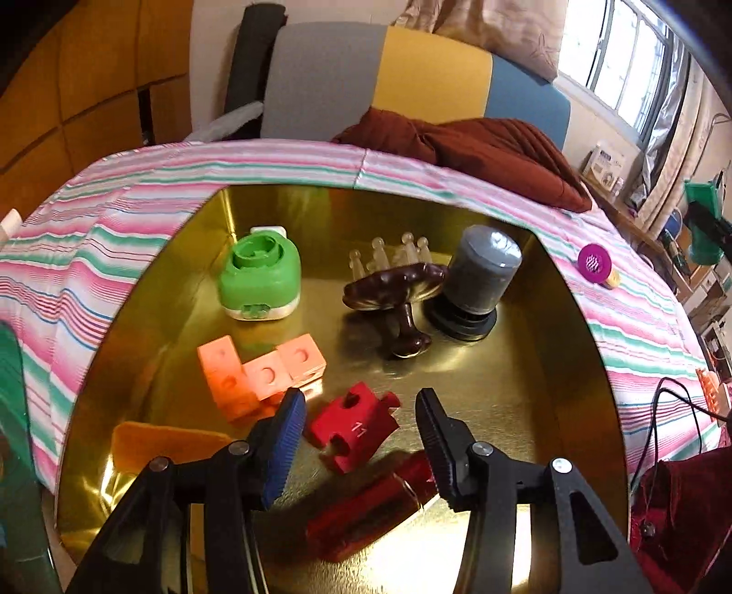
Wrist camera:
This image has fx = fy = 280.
Seen from the camera, the red tube at 366,507 lies at a depth of 98mm.
A straight line from the surface at 400,276 to the purple cap at 594,262 would be 352mm long.
The z-distance from the camera to the gold tray at 526,389 is 168mm.
The camera is separated from the green dispenser at 258,279 by 148mm.
Seen from the camera, the surface at 363,393 lies at a depth of 137mm.
Comparing how far the surface at 400,276 and the surface at 472,389 are from the camera, the nearer is the surface at 400,276.
The distance between the camera and the grey cylinder at 481,279 comes out to 155mm.
The z-distance from the camera to the purple cap at 594,262 is 291mm.
